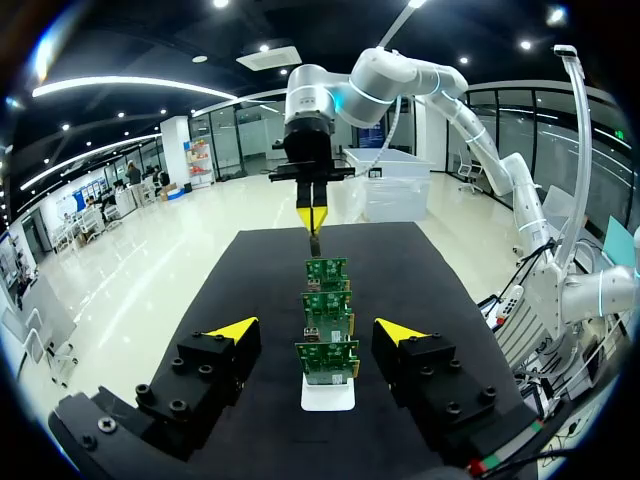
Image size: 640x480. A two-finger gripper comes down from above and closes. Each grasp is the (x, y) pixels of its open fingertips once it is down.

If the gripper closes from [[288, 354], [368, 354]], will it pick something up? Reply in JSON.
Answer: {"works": true}

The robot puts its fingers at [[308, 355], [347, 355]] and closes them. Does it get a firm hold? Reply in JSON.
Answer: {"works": false, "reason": "too_narrow"}

